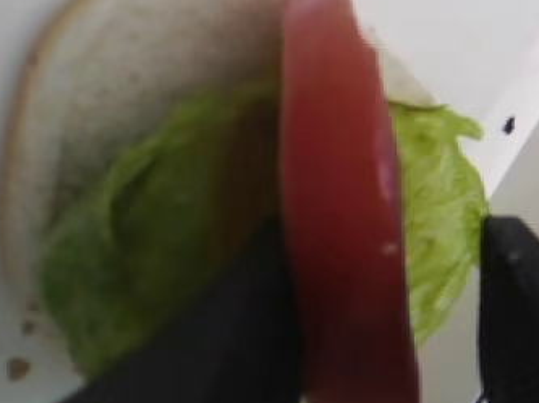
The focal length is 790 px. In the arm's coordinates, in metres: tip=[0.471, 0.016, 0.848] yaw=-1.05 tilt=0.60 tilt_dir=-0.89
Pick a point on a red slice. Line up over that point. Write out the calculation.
Red slice: at (340, 162)
Going straight down, the gripper lands at: (236, 159)
Error right in the picture ≈ -0.016 m, ignoring height (the point only appears right of the landing spot because of the viewpoint)
Error up in the picture ≈ 0.026 m
Picture right, in the arm's axes = (cos(yaw), sin(yaw)) = (cos(-1.05), sin(-1.05)) = (0.498, -0.867)
Picture up, in the arm's axes = (-sin(yaw), cos(yaw)) = (0.867, 0.498)
Move = error right · picture right + error up · picture up = -0.016 · (0.498, -0.867) + 0.026 · (0.867, 0.498) = (0.015, 0.027) m
Target = tip + move = (0.471, 0.016) + (0.015, 0.027) = (0.486, 0.043) m
Length of the move = √(0.015² + 0.027²) = 0.031 m
Lined up before the move (within 0.02 m)? 0.031 ≥ 0.02, so no
